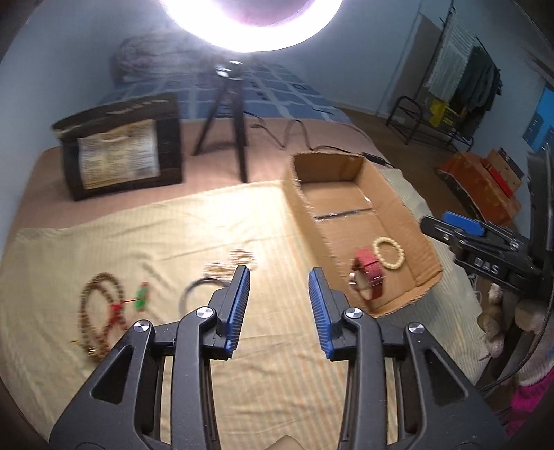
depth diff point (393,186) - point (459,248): 311 mm.
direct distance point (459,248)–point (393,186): 347 mm.
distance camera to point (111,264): 214 mm.
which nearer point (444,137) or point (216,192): Point (216,192).
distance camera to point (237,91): 283 mm.
